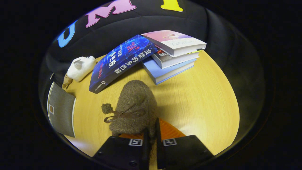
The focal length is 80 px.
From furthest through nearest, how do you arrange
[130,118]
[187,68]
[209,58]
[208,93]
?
[209,58], [187,68], [208,93], [130,118]

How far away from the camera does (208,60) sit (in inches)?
10.38

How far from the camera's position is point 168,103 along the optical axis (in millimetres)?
190

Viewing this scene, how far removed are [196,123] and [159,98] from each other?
0.413 feet

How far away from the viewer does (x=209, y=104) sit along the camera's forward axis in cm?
16.7

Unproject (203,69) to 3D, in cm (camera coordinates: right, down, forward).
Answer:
(19.0, -7.8, 23.8)

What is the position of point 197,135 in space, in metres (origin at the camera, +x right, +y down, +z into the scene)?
(0.107, 0.131, 0.129)

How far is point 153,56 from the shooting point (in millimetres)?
225

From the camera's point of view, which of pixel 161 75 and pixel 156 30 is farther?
pixel 156 30

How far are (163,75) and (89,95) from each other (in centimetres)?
30.5

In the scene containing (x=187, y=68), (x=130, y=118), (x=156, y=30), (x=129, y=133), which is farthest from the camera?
(x=156, y=30)

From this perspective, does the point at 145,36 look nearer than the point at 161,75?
No

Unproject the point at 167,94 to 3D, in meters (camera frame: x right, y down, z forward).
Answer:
(0.039, 0.021, 0.204)

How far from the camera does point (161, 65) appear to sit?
20.2 centimetres

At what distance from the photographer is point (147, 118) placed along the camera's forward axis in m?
0.118

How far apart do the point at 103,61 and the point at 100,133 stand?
0.303m

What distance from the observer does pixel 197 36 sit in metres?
0.426

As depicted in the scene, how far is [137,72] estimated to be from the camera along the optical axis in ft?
0.882

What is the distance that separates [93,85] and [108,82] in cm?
6.0

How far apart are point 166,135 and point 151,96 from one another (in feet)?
0.306

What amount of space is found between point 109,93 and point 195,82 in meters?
0.282

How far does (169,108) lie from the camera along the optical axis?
183mm

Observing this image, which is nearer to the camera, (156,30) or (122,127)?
(122,127)
